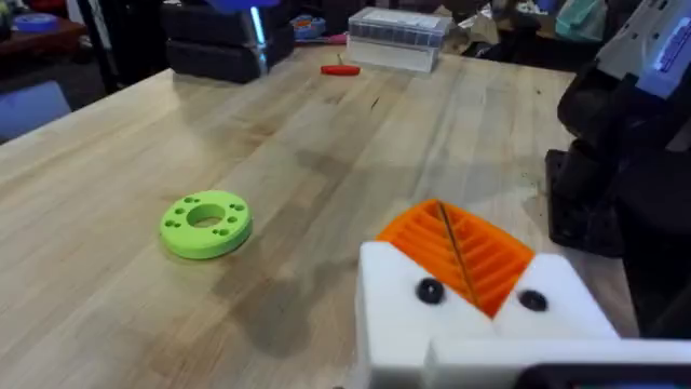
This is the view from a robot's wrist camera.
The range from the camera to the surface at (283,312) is 337mm.
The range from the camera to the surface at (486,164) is 540mm.
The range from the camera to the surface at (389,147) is 565mm.
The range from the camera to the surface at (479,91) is 747mm.
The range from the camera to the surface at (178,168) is 504mm.
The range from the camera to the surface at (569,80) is 809mm.
